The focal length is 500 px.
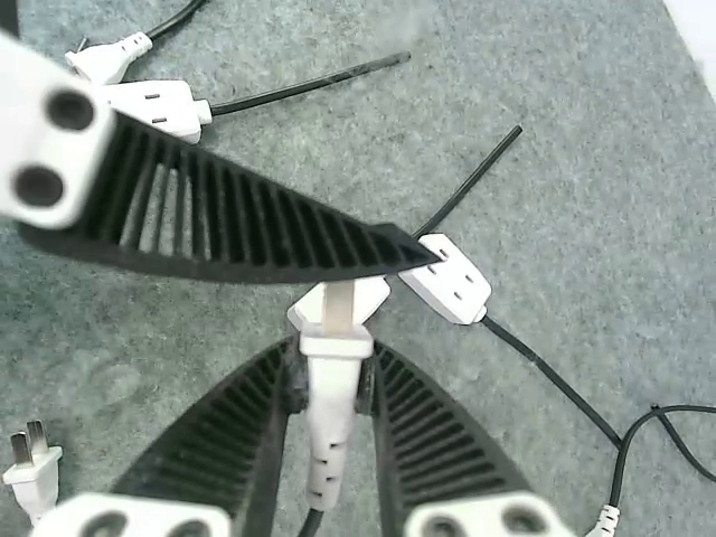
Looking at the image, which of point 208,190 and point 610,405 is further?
point 610,405

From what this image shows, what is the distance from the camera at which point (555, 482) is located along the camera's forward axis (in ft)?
0.962

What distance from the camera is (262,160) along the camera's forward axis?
0.271m

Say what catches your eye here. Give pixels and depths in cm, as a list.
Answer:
- held plug (332,382): 11.9 cm

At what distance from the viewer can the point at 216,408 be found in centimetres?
10.0

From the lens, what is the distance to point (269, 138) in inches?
10.80

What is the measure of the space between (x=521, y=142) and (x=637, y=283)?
12.2cm

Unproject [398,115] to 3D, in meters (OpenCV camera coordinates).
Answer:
(0.018, -0.092, 0.303)

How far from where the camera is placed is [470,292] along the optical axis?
27.5 centimetres

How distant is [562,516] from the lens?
0.291m

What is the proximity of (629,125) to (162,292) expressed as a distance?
32.8cm

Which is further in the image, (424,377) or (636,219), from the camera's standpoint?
(636,219)

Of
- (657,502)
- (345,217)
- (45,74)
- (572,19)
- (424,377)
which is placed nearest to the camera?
(45,74)

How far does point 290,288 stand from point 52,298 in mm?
108

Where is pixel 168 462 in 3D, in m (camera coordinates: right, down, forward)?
(-0.034, 0.033, 0.086)

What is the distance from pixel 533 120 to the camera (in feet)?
1.097

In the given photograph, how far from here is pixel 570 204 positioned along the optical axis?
0.332m

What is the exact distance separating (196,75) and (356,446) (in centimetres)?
21.2
